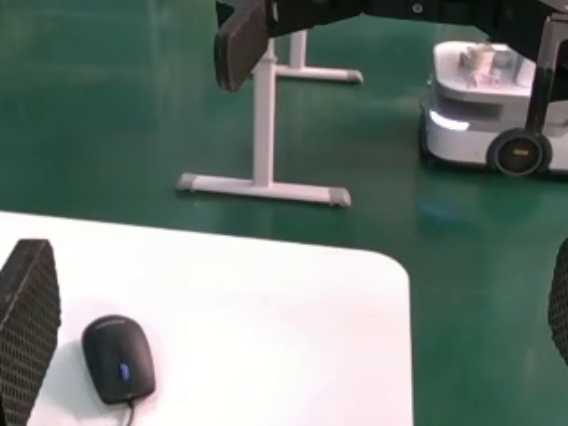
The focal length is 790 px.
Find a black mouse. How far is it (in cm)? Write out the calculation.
Location: (117, 356)
Endpoints: (108, 317), (129, 401)
Span in pixels = sqrt((129 - 108)^2 + (401 - 317)^2) = 87 px
Physical span: about 8.0 cm
Distance = focal length * physical span / span in pixels = 790 * 8.0 / 87 = 72.6 cm
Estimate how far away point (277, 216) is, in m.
2.351
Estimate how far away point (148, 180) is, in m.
2.517
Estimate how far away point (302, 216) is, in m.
2.351
